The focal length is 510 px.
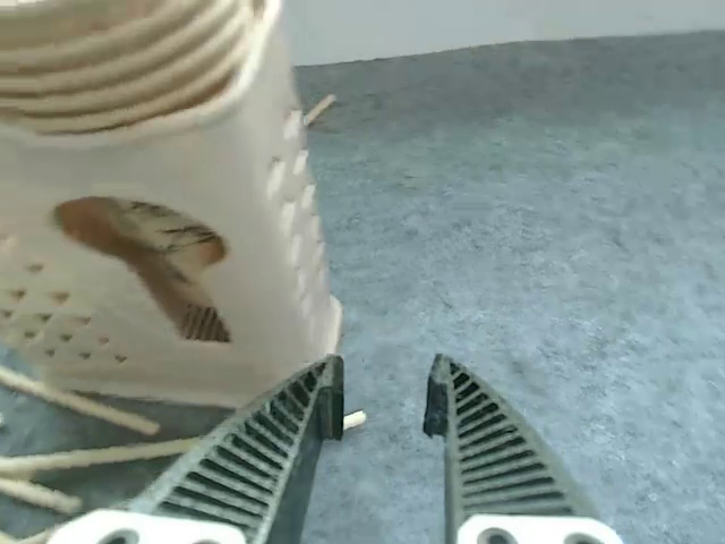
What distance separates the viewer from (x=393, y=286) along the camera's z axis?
0.912ft

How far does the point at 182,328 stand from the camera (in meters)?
0.186

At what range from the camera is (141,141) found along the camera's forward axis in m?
0.110

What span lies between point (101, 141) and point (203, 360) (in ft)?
0.361

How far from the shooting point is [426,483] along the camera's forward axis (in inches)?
8.36

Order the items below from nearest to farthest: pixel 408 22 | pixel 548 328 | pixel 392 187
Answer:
1. pixel 548 328
2. pixel 392 187
3. pixel 408 22

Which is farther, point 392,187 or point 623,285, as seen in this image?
point 392,187

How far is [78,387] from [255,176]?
6.52 inches

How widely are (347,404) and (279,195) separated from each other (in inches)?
4.53

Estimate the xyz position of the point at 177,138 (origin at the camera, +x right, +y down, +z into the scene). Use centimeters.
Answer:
(-4.3, -2.9, 11.2)

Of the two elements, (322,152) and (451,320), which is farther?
(322,152)

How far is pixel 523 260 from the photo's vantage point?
29.0 cm

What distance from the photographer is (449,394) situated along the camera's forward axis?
113 millimetres

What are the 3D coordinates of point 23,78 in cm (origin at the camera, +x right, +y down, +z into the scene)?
(-7.0, -3.8, 10.1)

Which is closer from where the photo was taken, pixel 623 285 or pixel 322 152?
pixel 623 285

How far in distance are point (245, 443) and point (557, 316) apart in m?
0.207

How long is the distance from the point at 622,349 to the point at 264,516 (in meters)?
0.220

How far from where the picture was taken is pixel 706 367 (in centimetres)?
24.6

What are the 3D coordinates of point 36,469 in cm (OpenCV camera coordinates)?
(-14.2, 8.3, 21.4)

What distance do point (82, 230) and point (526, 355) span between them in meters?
0.196

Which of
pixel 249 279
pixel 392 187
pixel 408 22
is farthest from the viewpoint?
pixel 408 22

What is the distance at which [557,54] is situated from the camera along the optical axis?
1.425ft

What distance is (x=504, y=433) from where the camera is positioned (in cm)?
9.8
